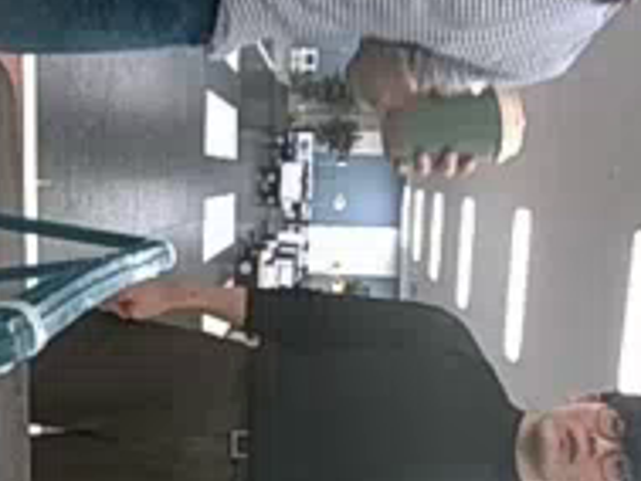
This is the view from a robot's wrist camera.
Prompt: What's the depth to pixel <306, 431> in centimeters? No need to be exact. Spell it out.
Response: One hundred fourteen centimetres

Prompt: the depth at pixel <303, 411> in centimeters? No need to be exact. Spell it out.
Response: One hundred fifteen centimetres

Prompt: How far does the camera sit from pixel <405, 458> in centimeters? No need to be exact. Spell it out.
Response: One hundred thirteen centimetres

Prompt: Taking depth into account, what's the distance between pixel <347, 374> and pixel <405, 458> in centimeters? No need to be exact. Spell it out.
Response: Sixteen centimetres

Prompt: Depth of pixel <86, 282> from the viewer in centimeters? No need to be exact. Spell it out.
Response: Twenty-four centimetres

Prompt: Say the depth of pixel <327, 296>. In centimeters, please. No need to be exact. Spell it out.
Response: One hundred thirty centimetres

